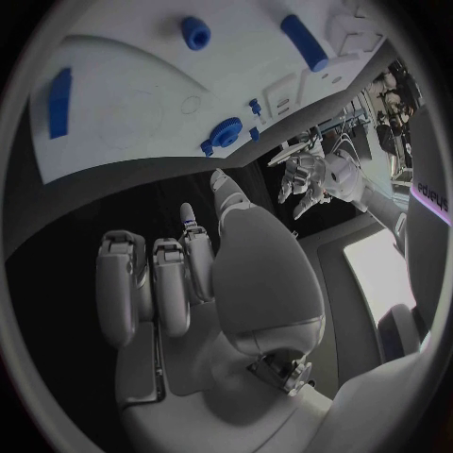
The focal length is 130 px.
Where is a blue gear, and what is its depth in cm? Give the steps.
Location: (226, 132)
Opposite edges: (213, 146), (239, 120)
Span in pixels = √((239 − 213)² + (146 − 120)²) = 37 px
True span ≈ 5.7 cm
Distance from the camera = focal length × true span ÷ span in pixels = 130 × 5.7 ÷ 37 = 20.0 cm
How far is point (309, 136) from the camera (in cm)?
120.6
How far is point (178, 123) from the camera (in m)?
0.127
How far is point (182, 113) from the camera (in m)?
0.115
